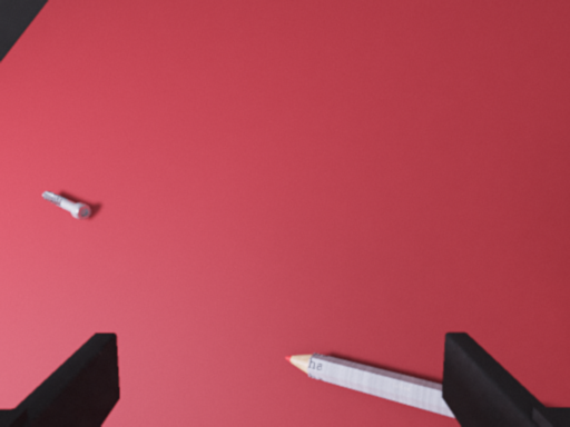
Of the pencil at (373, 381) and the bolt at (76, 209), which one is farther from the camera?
The bolt

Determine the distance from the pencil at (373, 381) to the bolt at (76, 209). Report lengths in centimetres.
24.8 centimetres

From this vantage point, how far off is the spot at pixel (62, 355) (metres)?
0.268 metres

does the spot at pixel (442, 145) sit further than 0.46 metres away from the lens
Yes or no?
No

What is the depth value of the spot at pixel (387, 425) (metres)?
0.175 metres

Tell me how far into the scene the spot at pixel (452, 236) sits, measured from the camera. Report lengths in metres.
0.197 metres

